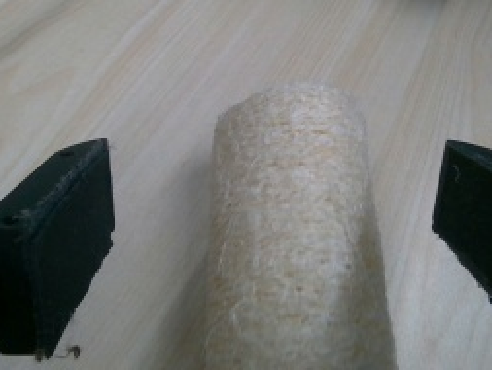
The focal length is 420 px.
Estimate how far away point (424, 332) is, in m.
0.136
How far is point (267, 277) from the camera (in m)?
0.097
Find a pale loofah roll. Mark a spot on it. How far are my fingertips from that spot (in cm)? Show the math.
Where the fingertips would meet: at (273, 164), depth ≈ 11.4 cm
Pale loofah roll: at (296, 302), depth ≈ 9.3 cm
Forward = object depth − fingertip depth = 9.3 − 11.4 = -2.1 cm
Right of the fingertips ≈ 0.3 cm
Down from the fingertips ≈ 2.9 cm
Distance = √(forward² + right² + down²) = √((-2.1)² + 0.3² + 2.9²) = 3.6 cm
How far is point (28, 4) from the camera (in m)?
0.200
